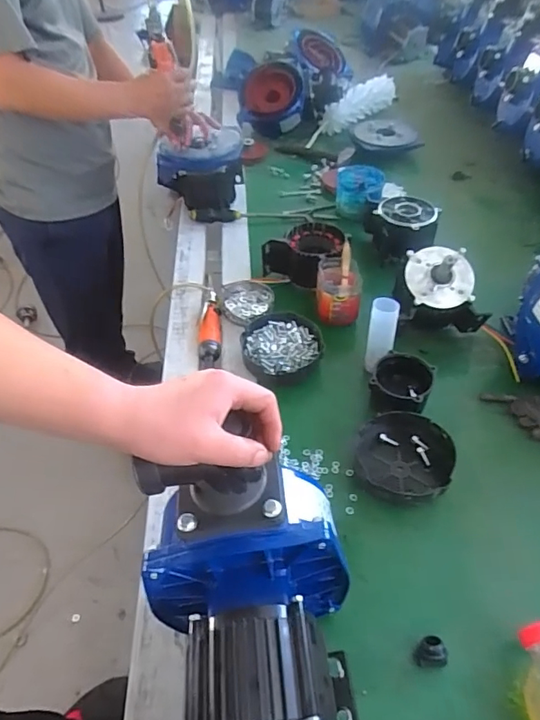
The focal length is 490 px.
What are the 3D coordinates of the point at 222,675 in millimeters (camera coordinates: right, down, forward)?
(-40, 270, 404)

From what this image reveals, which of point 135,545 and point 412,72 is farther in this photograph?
point 412,72

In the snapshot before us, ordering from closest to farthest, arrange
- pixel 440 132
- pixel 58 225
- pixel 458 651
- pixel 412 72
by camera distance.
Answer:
pixel 458 651 → pixel 58 225 → pixel 440 132 → pixel 412 72

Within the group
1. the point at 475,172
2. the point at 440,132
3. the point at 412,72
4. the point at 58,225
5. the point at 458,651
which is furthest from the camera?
the point at 412,72

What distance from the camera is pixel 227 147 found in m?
1.131

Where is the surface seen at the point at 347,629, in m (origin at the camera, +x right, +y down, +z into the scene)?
(0.093, 0.327, 0.567)

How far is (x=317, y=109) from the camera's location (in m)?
1.481

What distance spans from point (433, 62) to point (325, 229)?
112.6cm

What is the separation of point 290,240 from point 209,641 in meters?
0.765

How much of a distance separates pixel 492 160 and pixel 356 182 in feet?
1.465

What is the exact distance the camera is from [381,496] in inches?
25.15

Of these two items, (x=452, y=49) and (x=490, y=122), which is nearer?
(x=490, y=122)

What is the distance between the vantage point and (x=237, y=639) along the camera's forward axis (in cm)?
41.7

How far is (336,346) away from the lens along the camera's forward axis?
901 millimetres

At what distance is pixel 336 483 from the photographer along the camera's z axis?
0.703 metres

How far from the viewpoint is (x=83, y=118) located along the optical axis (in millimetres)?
1054

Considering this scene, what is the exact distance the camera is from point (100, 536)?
55.40 inches

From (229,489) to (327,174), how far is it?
1088 mm

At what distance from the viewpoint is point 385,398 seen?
73.6cm

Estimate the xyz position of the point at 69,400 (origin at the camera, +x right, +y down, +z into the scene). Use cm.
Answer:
(-14.7, 3.0, 36.6)

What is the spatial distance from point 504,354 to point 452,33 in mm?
1316

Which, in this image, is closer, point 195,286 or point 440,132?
point 195,286

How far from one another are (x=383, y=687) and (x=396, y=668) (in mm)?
26
